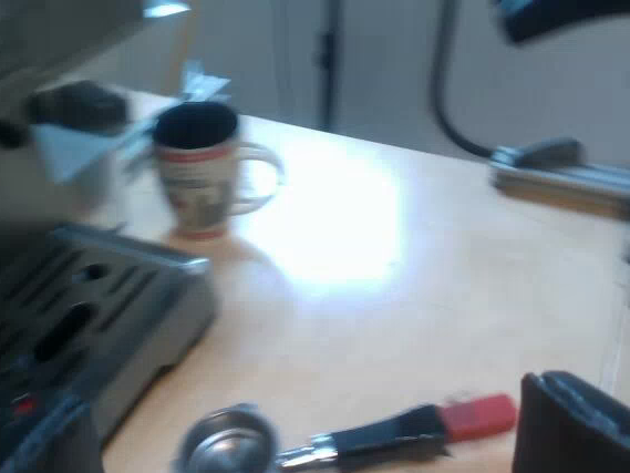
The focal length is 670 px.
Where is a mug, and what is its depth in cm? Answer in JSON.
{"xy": [200, 150], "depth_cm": 52.4}
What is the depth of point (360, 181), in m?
0.64
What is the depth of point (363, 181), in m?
0.64
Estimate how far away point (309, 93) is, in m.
1.98
